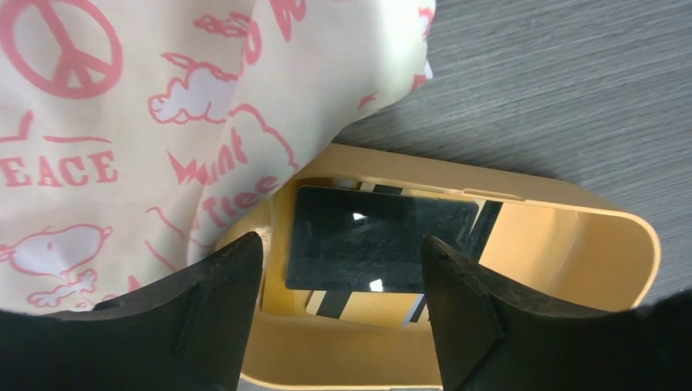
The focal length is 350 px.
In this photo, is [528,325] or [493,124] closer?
[528,325]

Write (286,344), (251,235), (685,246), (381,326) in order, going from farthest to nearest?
(685,246)
(381,326)
(286,344)
(251,235)

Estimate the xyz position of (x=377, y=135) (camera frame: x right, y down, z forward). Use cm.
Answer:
(1.4, -2.7, 15.3)

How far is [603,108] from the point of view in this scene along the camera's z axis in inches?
6.46

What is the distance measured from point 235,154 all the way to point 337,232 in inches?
2.53

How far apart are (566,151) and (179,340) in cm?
18.1

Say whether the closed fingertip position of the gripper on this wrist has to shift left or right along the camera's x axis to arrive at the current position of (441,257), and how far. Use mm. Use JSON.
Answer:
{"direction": "right", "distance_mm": 34}

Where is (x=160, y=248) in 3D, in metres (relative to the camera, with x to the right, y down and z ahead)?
(-0.070, 0.019, 0.133)

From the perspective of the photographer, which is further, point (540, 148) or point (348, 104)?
point (540, 148)

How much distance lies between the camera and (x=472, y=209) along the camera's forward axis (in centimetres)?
16.8

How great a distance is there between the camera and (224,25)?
115 mm

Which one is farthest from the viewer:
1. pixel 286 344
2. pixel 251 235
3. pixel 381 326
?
pixel 381 326

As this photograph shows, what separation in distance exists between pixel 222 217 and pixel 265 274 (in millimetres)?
56

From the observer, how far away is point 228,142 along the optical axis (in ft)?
0.354

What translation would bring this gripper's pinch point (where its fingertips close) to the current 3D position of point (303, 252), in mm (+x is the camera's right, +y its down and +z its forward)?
(-17, 7, 9)

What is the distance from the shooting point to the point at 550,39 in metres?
0.146

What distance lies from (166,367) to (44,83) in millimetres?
99

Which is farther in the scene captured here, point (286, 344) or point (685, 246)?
point (685, 246)

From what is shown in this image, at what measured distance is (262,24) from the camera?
3.83 inches

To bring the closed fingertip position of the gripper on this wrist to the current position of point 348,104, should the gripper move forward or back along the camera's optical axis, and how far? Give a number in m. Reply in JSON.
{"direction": "back", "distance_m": 0.039}

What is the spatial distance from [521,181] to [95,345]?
158mm

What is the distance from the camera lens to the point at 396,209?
159 mm

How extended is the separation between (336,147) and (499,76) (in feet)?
0.250

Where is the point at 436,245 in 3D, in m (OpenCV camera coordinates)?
(0.032, 0.017, 0.126)

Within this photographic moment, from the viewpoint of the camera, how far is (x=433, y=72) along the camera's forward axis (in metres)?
0.145

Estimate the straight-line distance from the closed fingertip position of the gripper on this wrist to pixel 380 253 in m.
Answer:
0.027

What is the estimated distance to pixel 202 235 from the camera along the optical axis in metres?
0.120
